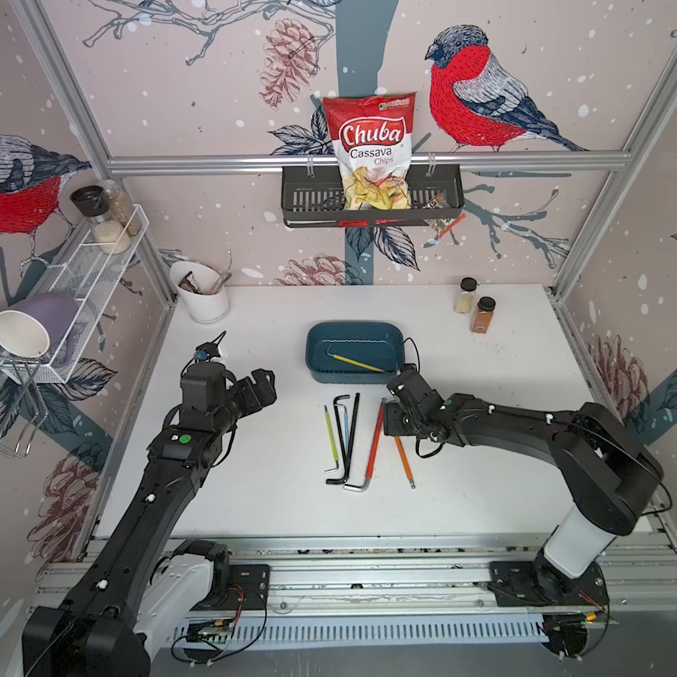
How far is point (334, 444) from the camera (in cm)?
92.8
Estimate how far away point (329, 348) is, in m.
1.092
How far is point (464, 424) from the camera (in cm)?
63.0
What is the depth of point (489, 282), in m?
1.263
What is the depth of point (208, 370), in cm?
62.2
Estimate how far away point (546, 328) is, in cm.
114.9
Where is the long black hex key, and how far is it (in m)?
(357, 396), 1.003 m
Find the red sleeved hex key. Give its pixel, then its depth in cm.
(373, 452), 91.3 cm
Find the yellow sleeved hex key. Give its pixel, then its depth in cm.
(327, 347), 109.2 cm
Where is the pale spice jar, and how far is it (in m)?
(465, 303), 1.159 m
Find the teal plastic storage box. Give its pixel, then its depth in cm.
(334, 351), 109.8 cm
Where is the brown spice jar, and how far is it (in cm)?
(481, 324), 110.1 cm
